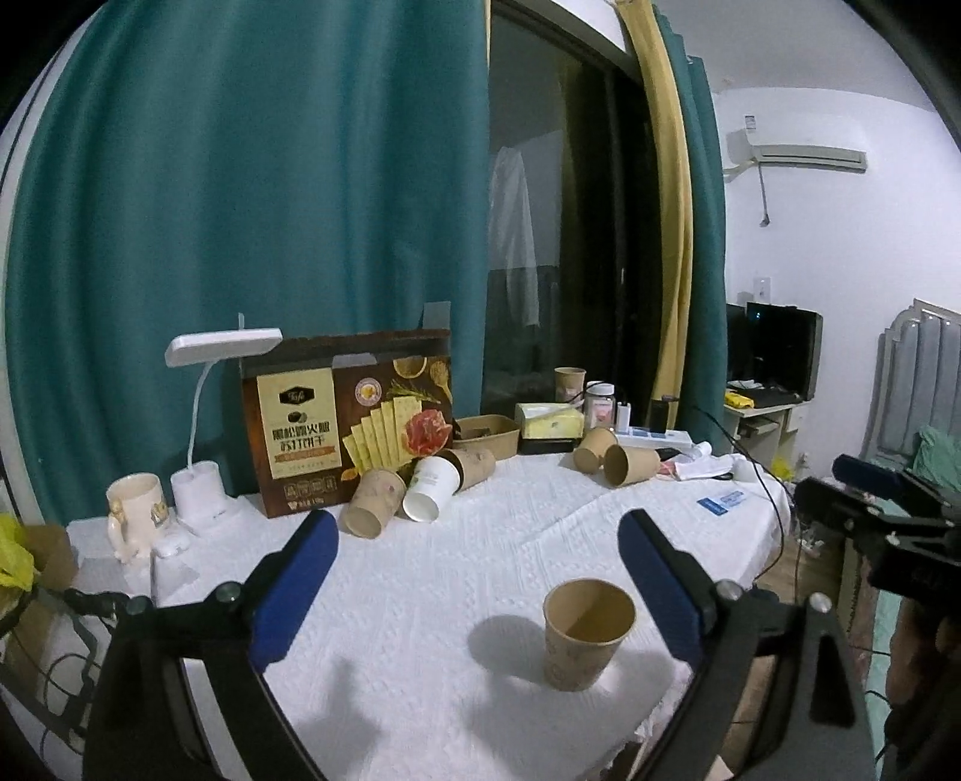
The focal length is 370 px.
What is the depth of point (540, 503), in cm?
55.1
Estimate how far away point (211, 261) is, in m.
0.428
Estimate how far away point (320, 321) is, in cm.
57.6
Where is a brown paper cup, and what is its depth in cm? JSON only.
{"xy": [588, 616], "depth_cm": 27.2}
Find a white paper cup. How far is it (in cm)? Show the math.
Position in the image: (435, 481)
Endpoints: (420, 521), (444, 459)
Size in pixels = √((444 - 420)² + (521 - 459)²) = 66 px
True size ≈ 9.9 cm
Depth = focal length · true size / size in pixels = 370 · 9.9 / 66 = 55.5 cm
